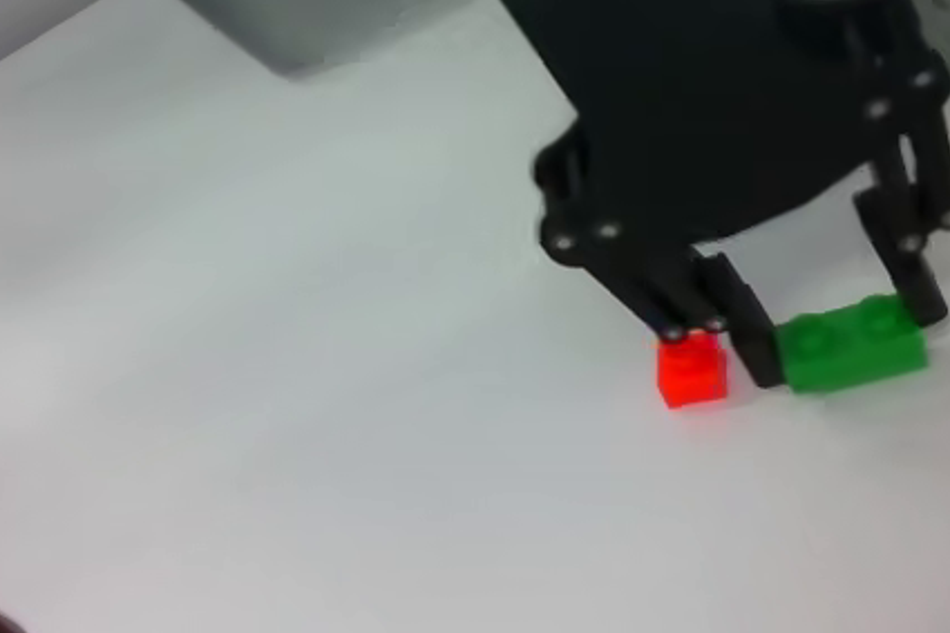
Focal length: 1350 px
Prompt: Suppose a sheet of paper hides the photo's left half. Would most of the small red block at (x=691, y=365) be hidden?
[A] yes
[B] no
Response: B

Prompt: If the small red block at (x=691, y=365) were pulled directly toward the green block at (x=859, y=343), would it move to the left or right in the image?
[A] right
[B] left
Response: A

